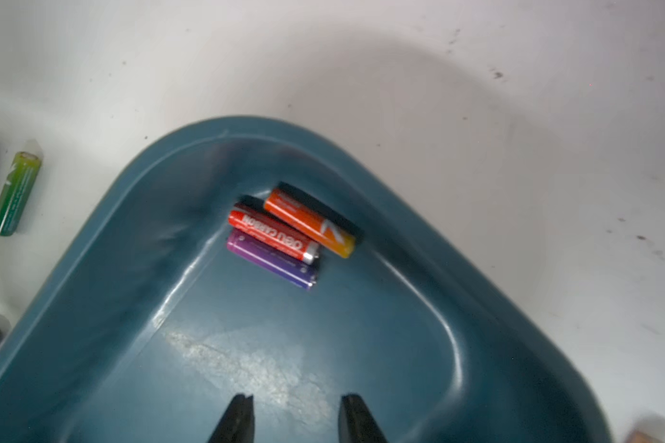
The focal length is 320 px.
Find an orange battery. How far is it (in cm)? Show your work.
Position in the image: (295, 214)
Endpoints: (268, 197), (353, 249)
Span in the image = sqrt((353 - 268)^2 + (249 - 197)^2) = 100 px
Real span ≈ 4.2 cm
Distance from the camera = focal length * real span / span in the image = 320 * 4.2 / 100 = 13.4 cm
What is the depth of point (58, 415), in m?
0.171
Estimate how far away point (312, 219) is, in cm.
14.0
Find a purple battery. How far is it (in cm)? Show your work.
Position in the image: (245, 246)
Endpoints: (228, 238), (315, 281)
Span in the image = sqrt((315 - 228)^2 + (281 - 238)^2) = 97 px
Real span ≈ 4.3 cm
Distance from the camera = focal length * real span / span in the image = 320 * 4.3 / 97 = 14.2 cm
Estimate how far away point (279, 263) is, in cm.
14.3
